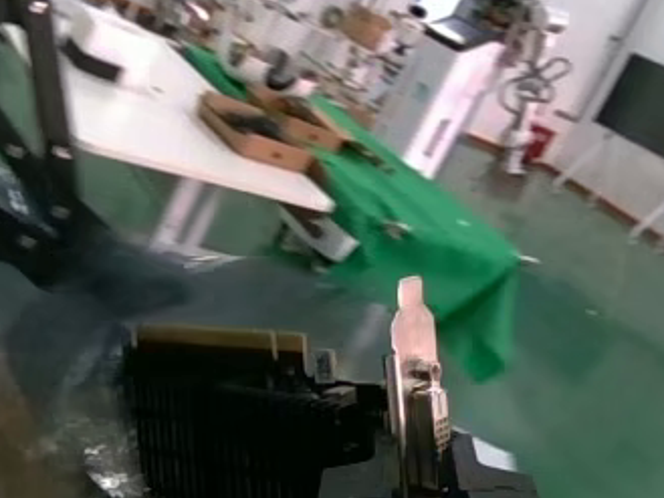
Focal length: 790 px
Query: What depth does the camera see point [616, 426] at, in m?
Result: About 3.286 m
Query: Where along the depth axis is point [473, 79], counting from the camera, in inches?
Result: About 125.5 in
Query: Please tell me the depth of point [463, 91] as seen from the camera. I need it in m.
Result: About 3.189 m
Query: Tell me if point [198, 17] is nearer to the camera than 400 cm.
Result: No
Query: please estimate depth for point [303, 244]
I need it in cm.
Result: About 365.8 cm
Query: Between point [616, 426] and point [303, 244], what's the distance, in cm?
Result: About 155.1 cm
